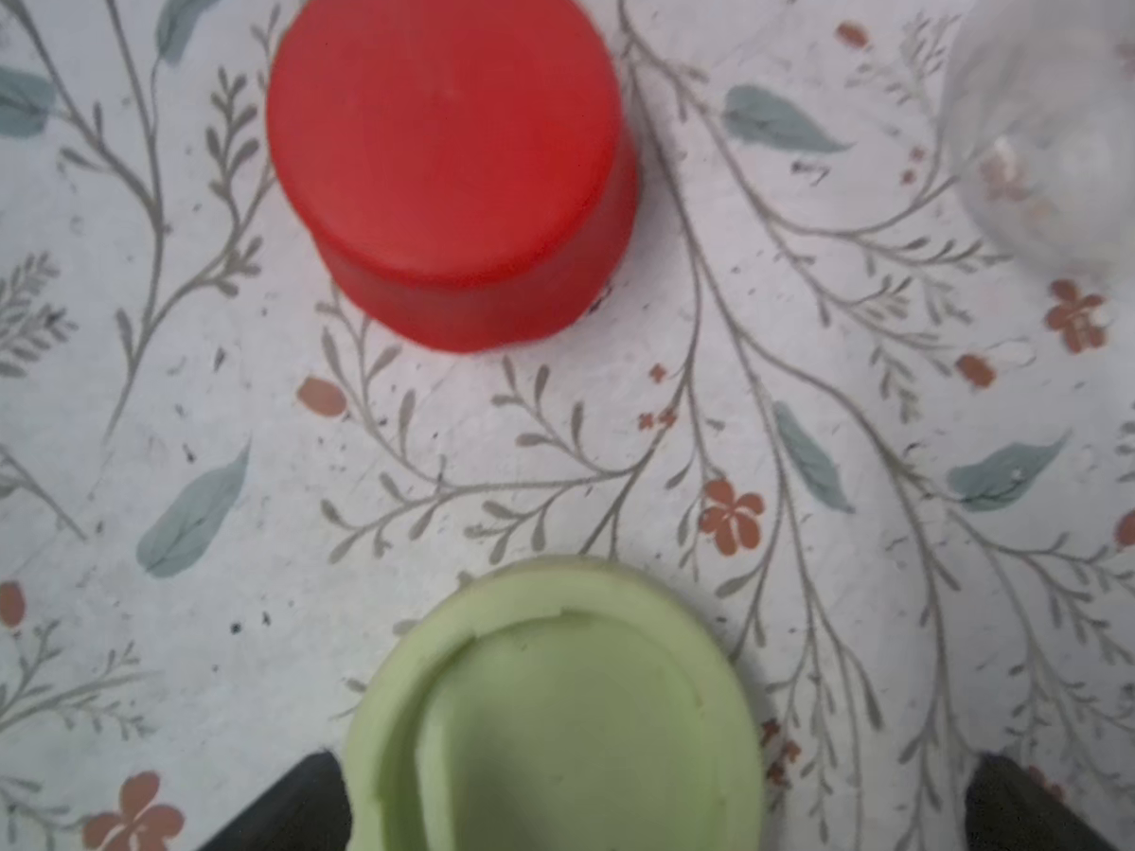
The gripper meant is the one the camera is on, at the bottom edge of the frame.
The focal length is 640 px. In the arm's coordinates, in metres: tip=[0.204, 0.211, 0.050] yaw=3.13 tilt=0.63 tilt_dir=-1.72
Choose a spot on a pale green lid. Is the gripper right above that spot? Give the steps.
Pale green lid: pixel (559, 781)
Spot straight below the gripper: (644, 725)
Gap right in the image ≈ -0.017 m
Gap up in the image ≈ -0.010 m
Image right, in the arm's axes = (cos(yaw), sin(yaw)) = (cos(3.13), sin(3.13)) = (-1.000, 0.012)
Image up, in the arm's axes = (-sin(yaw), cos(yaw)) = (-0.012, -1.000)
Move = gap right · image right + gap up · image up = -0.017 · (-1.000, 0.012) + (-0.010) · (-0.012, -1.000) = (0.017, 0.010) m
New position = tip + move = (0.204, 0.211) + (0.017, 0.010) = (0.221, 0.221) m
Distance to move = √(0.017² + 0.010²) = 0.01972 m
Lined up (within 0.02 m)? 0.01972 < 0.02, so yes
